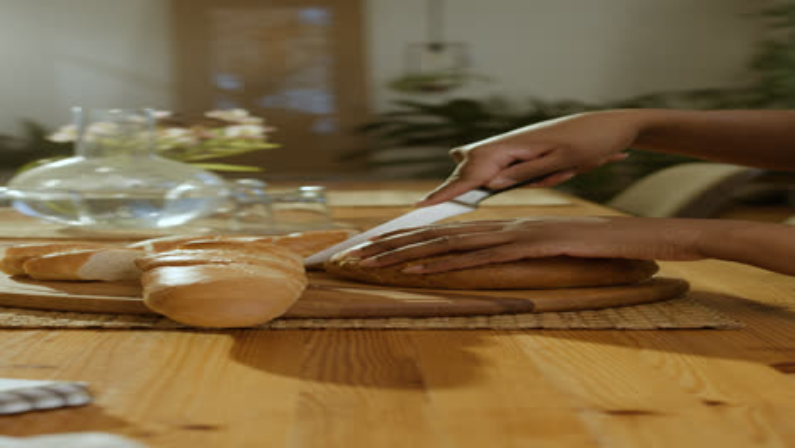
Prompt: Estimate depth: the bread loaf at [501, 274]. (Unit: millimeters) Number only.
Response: 767

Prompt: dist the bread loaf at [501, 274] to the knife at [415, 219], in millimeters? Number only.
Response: 85

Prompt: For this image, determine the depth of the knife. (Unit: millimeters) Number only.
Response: 827

